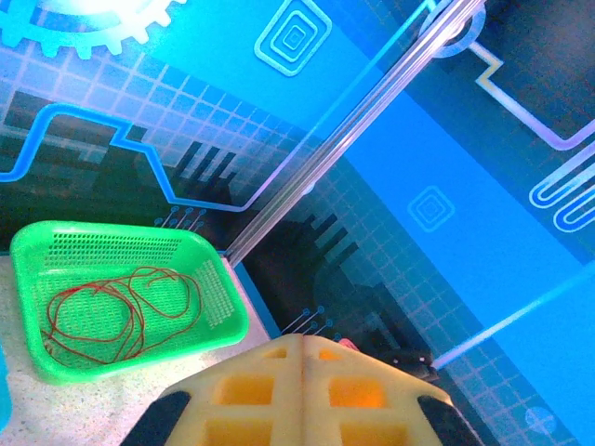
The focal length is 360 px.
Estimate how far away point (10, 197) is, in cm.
53.2
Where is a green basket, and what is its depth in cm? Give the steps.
Location: (59, 255)
Edge pixels: (21, 309), (227, 272)
Size in pixels = √((227 - 21)² + (309 - 272)²) = 209 px
True size ≈ 37.1 cm
Depth = focal length · true size / size in pixels = 360 · 37.1 / 209 = 63.9 cm
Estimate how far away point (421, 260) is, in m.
0.733
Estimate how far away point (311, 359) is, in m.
0.076
